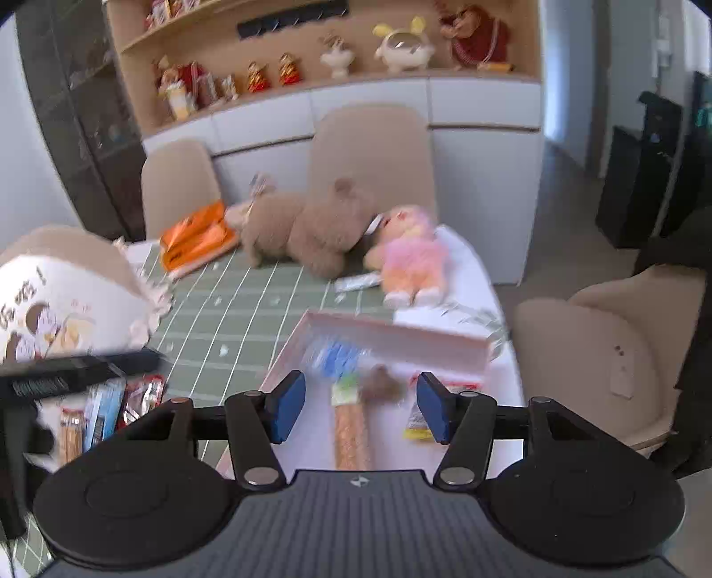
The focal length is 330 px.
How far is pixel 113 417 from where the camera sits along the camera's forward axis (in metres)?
0.317

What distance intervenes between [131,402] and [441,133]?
1163 millimetres

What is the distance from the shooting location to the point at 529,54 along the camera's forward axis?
0.832m

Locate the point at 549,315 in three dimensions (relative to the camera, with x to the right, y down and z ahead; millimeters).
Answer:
(505, 42, 777)

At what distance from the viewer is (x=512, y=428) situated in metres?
0.082

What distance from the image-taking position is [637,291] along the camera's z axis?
0.657m

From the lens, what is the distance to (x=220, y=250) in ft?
1.839

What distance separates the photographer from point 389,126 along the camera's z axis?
88.9cm

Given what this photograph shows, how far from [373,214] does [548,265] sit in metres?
1.461

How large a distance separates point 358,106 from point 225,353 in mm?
876

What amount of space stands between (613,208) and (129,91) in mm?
2612

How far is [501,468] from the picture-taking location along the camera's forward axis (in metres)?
0.251

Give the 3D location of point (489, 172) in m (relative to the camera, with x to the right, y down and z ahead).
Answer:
(0.488, -0.478, 1.110)

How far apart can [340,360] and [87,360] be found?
0.749ft

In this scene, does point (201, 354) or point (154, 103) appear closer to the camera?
point (201, 354)

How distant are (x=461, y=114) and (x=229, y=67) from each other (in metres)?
1.021

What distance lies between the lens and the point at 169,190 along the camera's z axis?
3.742ft

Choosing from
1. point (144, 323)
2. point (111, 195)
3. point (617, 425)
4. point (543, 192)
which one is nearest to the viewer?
point (144, 323)

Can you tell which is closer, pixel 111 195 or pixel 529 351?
pixel 529 351

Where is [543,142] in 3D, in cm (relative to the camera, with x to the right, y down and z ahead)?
(67.4, -57.9, 98.1)

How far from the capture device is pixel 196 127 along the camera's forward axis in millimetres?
1106

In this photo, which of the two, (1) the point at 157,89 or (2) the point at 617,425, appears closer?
(2) the point at 617,425

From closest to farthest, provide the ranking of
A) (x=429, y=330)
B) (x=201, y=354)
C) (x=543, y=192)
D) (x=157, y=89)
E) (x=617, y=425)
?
(x=429, y=330), (x=201, y=354), (x=617, y=425), (x=157, y=89), (x=543, y=192)
